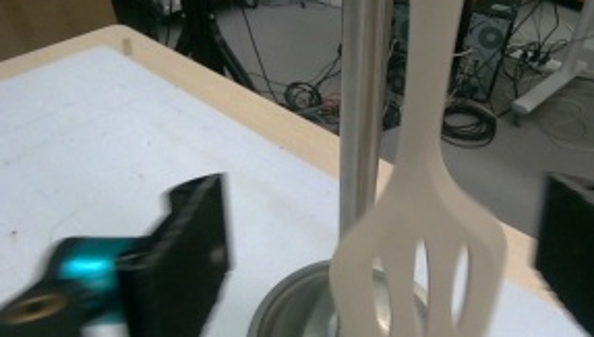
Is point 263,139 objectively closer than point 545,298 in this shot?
No

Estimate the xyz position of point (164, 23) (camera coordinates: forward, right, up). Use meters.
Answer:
(2.043, -0.573, 0.632)

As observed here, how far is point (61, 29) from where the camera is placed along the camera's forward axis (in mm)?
1903

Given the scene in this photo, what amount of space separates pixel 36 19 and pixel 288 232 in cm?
185.4

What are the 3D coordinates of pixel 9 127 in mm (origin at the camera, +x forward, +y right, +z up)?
(558, -337, 48)

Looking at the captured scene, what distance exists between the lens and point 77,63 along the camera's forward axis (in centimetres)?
67.6

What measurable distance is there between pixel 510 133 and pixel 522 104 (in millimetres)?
118

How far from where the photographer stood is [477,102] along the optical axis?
5.477 feet

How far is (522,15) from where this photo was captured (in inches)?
89.62

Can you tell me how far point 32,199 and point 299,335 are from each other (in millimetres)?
306

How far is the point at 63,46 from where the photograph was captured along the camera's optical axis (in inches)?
29.85

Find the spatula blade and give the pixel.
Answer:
(419,269)

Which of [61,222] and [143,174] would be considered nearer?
[61,222]

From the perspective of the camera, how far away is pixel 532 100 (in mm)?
1562

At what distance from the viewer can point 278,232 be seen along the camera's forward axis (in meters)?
0.400

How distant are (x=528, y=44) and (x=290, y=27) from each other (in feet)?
3.763

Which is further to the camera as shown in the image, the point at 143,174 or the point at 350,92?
the point at 143,174

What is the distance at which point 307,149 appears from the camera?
1.669 feet
